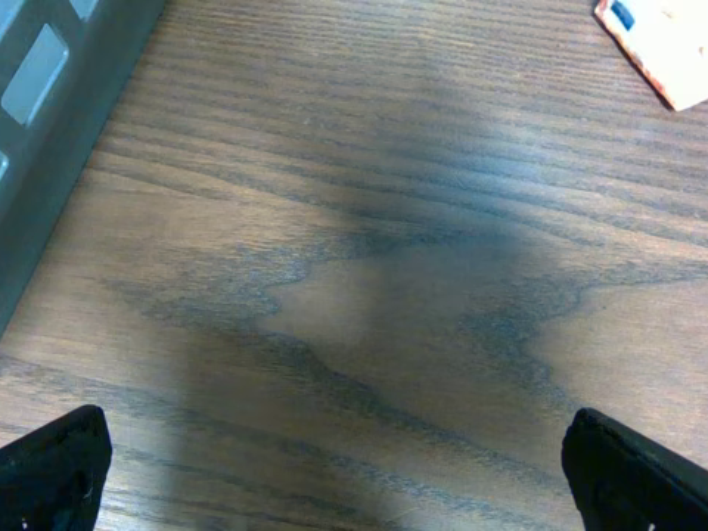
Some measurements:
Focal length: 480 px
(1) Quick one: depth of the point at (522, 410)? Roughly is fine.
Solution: 0.15 m.
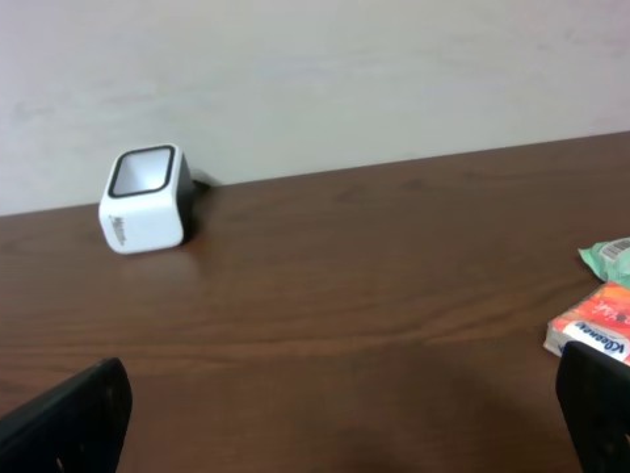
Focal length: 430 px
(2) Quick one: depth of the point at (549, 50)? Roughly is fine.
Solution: 0.52 m.
